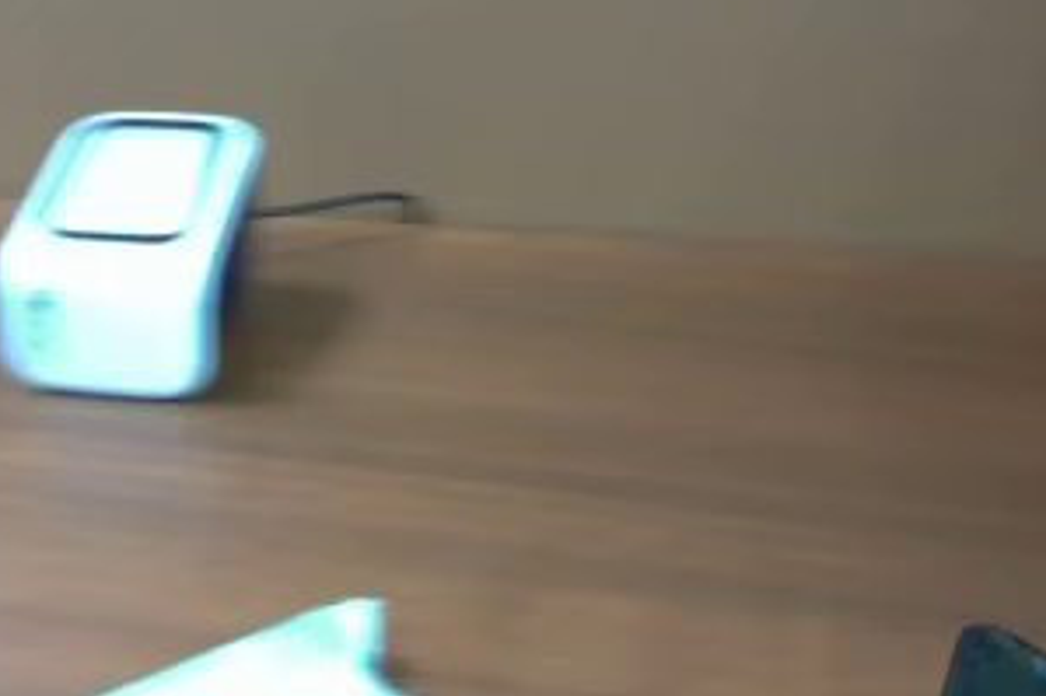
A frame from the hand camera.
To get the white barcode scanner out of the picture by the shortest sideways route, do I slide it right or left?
Left
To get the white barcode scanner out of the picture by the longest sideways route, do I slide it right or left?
Right
